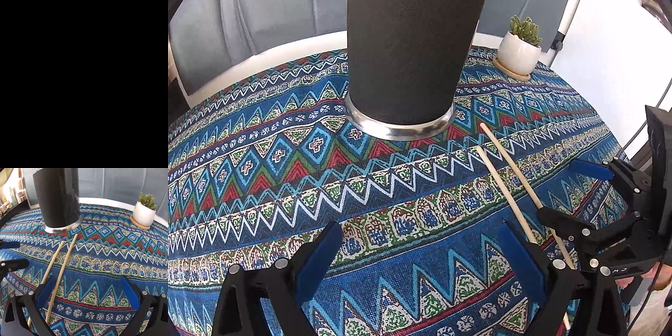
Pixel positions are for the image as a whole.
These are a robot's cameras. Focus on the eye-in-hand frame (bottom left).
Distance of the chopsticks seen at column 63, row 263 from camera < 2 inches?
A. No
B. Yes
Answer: A
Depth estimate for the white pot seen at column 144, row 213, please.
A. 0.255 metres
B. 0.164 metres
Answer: B
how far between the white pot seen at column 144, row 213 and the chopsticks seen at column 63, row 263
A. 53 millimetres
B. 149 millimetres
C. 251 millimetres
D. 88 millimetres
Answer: C
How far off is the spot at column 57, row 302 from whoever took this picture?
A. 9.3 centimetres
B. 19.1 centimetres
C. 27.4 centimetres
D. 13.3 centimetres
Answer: A
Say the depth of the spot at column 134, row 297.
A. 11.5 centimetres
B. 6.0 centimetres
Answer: B
